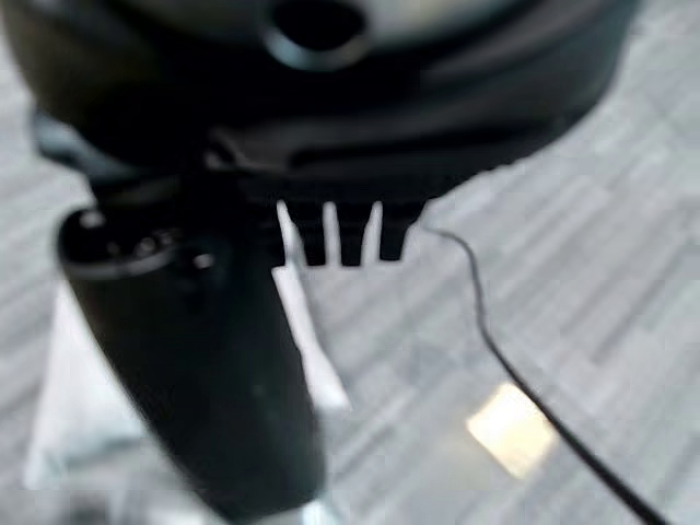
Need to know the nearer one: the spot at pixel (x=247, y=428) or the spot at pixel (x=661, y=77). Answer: spot at pixel (x=247, y=428)
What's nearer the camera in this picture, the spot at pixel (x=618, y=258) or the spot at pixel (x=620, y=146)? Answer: spot at pixel (x=618, y=258)
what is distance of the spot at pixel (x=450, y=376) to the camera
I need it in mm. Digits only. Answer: 640
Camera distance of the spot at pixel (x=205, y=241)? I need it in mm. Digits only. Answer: 67
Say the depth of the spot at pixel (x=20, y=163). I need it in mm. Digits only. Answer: 784
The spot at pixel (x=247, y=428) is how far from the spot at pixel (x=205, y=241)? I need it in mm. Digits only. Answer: 51
